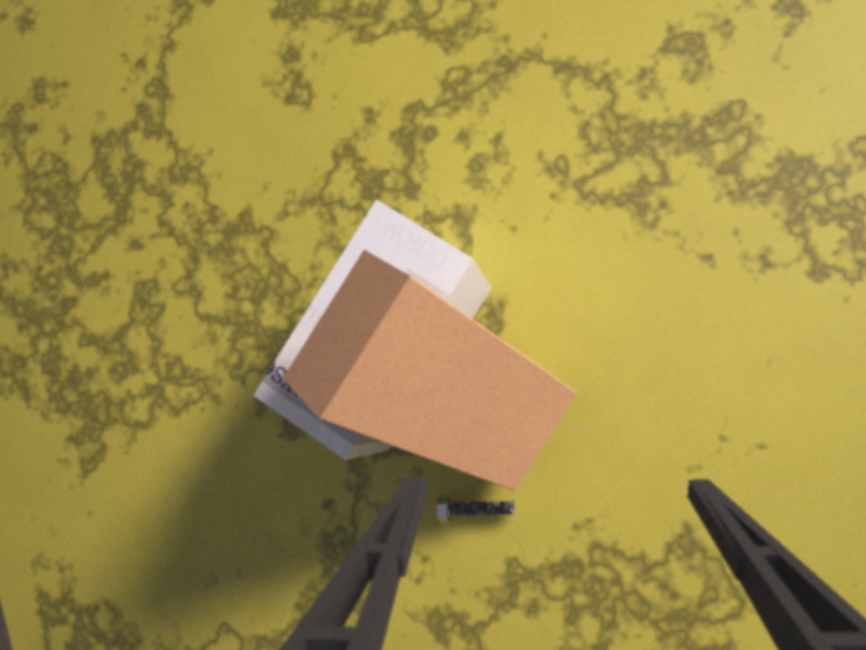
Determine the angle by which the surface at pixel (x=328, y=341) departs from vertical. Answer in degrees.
56
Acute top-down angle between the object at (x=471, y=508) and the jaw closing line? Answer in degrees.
3
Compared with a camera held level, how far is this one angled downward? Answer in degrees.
74
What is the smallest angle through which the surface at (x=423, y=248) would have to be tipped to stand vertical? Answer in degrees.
90
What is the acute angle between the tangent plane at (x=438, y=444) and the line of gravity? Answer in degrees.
34
